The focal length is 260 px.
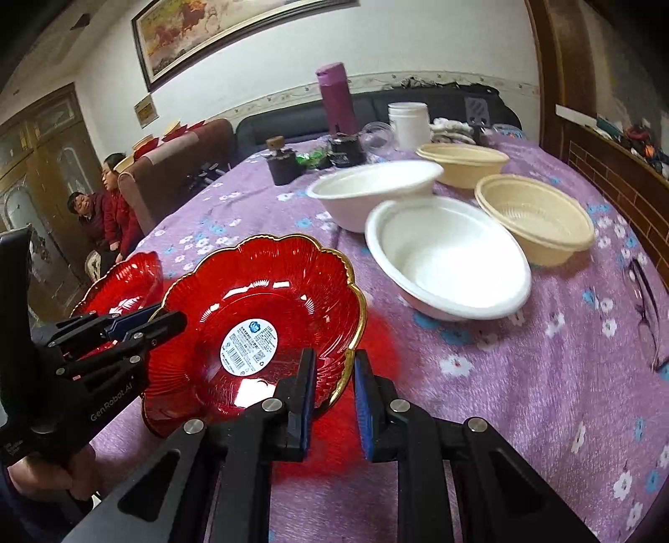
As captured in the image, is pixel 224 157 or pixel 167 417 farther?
pixel 224 157

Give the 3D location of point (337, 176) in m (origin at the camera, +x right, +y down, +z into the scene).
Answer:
(0.010, -0.142, 0.307)

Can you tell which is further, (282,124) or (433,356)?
(282,124)

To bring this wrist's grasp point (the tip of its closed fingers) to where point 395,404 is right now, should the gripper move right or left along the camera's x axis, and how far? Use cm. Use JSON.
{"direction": "right", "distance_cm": 2.0}

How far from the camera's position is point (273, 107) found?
1511 mm

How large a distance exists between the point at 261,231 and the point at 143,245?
27.7 centimetres

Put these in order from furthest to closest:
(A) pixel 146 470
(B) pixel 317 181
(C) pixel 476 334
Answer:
(B) pixel 317 181 → (C) pixel 476 334 → (A) pixel 146 470

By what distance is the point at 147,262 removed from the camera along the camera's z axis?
28.2cm

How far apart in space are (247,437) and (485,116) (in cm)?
68.7

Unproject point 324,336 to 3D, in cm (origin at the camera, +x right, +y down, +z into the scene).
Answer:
(-0.4, 3.0, 15.7)

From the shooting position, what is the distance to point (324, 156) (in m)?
0.478

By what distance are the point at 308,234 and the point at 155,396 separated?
242 mm

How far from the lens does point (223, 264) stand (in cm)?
20.3

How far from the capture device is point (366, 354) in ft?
0.374

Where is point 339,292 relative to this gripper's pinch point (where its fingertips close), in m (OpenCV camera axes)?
(0.005, -0.034, 0.029)

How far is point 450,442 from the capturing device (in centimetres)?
6.2

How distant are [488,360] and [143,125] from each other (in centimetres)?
301.1

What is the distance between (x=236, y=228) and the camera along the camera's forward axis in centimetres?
36.4

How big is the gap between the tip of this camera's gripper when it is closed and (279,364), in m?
0.044

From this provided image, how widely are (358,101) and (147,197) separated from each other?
4.389ft

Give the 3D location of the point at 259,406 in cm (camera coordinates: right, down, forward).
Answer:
(-2.3, 3.9, 7.5)

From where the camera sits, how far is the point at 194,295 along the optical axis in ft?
0.637

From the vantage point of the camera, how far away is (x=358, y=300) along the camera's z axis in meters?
0.135

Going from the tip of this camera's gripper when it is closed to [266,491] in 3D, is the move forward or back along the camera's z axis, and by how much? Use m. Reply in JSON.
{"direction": "back", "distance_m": 0.081}

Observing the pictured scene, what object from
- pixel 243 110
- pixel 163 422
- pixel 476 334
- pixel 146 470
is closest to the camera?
pixel 146 470

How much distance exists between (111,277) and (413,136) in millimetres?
608

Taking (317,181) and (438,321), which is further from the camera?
(317,181)
